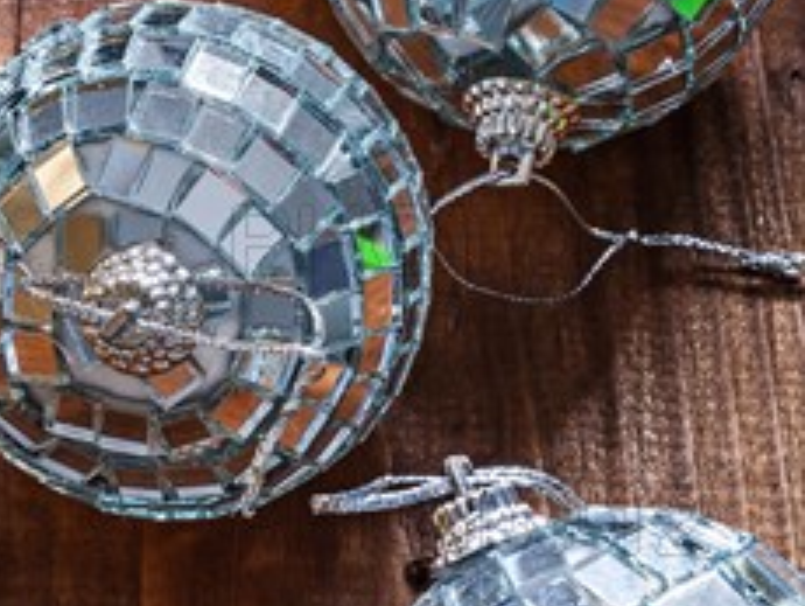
Input: I want to know how far the disco ball ornament seen at (176, 260) is from the camera.
Output: 53.3 cm.
